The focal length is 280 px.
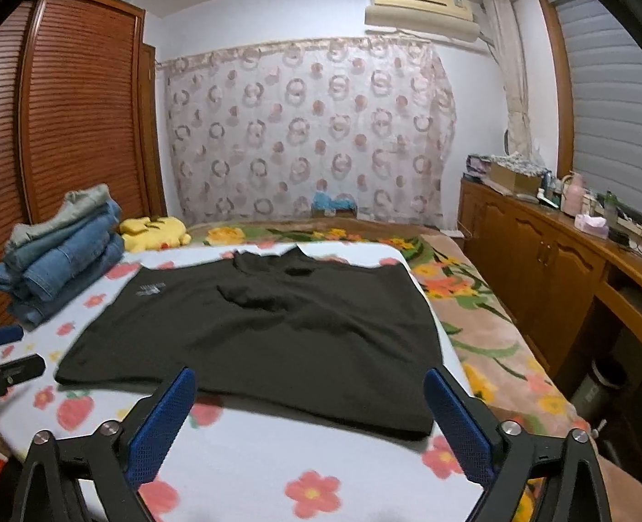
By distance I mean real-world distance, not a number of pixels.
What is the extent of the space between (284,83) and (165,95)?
97.2 cm

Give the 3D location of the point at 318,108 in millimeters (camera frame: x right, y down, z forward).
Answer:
(-10, -1091, 1916)

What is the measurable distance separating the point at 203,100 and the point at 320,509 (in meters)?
2.41

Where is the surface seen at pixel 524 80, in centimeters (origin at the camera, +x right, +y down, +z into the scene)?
(141.1, -128.7, 138.9)

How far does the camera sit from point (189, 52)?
1741 millimetres

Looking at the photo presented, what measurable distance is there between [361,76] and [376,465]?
2231 mm

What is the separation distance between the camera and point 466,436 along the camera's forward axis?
0.07m

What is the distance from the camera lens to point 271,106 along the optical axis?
1916 mm

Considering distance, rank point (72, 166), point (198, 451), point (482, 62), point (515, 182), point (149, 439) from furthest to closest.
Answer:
point (482, 62) → point (515, 182) → point (72, 166) → point (198, 451) → point (149, 439)

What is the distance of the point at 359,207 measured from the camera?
2125mm

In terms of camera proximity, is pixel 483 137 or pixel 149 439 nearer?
pixel 149 439

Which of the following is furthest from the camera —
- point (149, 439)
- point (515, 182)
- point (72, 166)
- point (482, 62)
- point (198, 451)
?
point (482, 62)

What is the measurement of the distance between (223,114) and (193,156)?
1.324ft

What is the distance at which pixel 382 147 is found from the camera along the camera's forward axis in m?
1.99

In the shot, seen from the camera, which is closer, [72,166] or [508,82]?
[72,166]

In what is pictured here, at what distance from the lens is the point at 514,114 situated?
5.101 feet

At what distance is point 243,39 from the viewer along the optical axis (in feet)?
5.66

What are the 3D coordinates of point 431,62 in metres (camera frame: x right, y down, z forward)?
(0.840, -1.514, 1.744)

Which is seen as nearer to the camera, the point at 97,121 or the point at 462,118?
the point at 97,121

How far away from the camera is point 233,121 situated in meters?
1.95

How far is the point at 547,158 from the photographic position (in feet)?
4.33

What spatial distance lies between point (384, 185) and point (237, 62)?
1461mm

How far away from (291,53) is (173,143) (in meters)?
1.13
